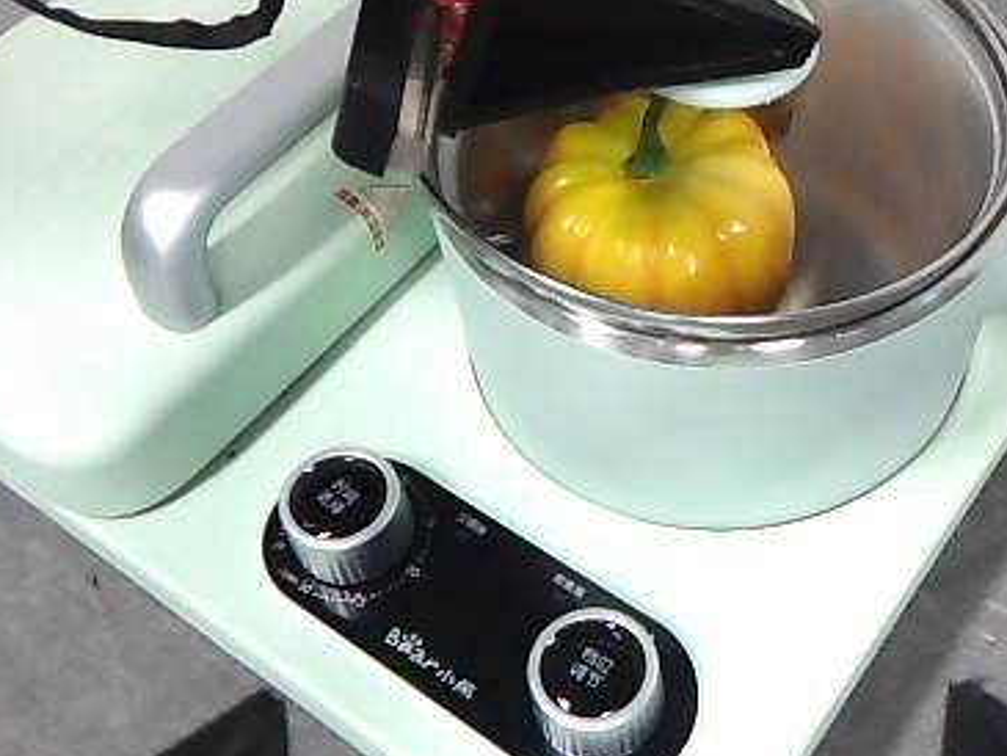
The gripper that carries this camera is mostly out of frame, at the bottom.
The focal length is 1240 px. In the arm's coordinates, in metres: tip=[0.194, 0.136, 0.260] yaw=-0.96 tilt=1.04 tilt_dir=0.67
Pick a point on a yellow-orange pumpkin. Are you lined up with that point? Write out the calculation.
Yellow-orange pumpkin: pixel (660, 211)
Where the gripper would land if it went straight down: below the image
Gap right in the image ≈ 0.002 m
Gap up in the image ≈ 0.211 m
Image right, in the arm's axes = (cos(yaw), sin(yaw)) = (cos(-0.96), sin(-0.96)) = (0.574, -0.819)
Image up, in the arm's axes = (-sin(yaw), cos(yaw)) = (0.819, 0.574)
Move = gap right · image right + gap up · image up = 0.002 · (0.574, -0.819) + 0.211 · (0.819, 0.574) = (0.174, 0.119) m
New position = tip + move = (0.194, 0.136) + (0.174, 0.119) = (0.368, 0.255) m
Length of the move = √(0.174² + 0.119²) = 0.211 m
Lined up (within 0.02 m)? 0.211 ≥ 0.02, so no
